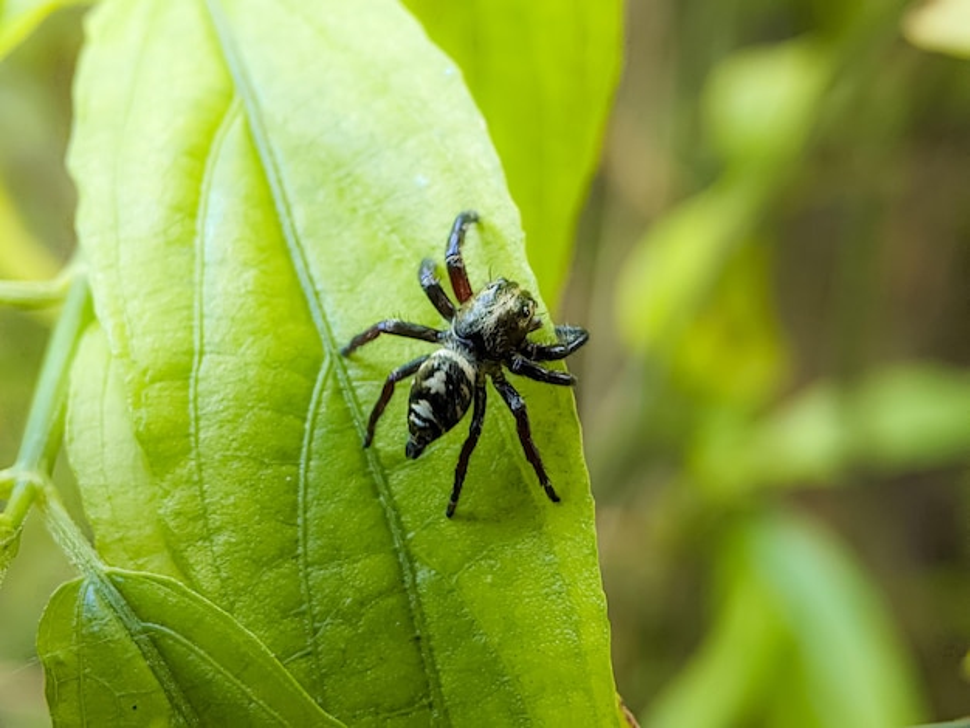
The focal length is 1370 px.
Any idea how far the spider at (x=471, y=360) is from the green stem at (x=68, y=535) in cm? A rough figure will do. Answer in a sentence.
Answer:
The spider at (x=471, y=360) and the green stem at (x=68, y=535) sit about 4 centimeters from each other.
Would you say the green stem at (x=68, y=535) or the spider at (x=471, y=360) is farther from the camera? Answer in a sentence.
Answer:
In terms of distance to the camera, between the green stem at (x=68, y=535) and the spider at (x=471, y=360) the larger belongs to the spider.
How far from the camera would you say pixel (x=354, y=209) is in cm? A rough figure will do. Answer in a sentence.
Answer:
The distance between the lens and pixel (x=354, y=209) is 7 centimeters.
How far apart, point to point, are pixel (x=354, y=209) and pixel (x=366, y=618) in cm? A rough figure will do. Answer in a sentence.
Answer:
Pixel (x=366, y=618) lies at a distance from pixel (x=354, y=209) of about 2 centimeters.
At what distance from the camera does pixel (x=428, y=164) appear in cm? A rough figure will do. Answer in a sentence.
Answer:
Pixel (x=428, y=164) has a depth from the camera of 7 centimeters.
